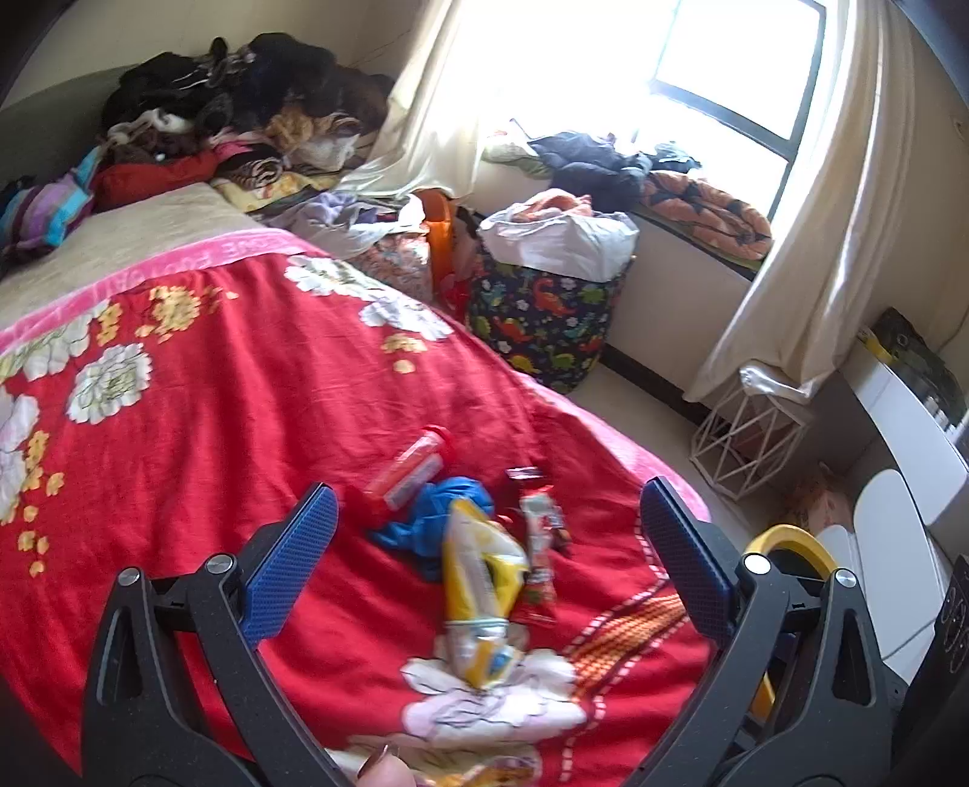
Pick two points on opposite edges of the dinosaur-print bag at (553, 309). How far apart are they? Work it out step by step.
Physical span ≈ 49.5 cm
Endpoints: (472, 281), (607, 328)
Span in pixels = √((607 - 472)² + (328 - 281)²) = 143 px
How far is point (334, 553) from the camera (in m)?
0.198
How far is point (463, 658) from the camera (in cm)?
16.3
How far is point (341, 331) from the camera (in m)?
0.369
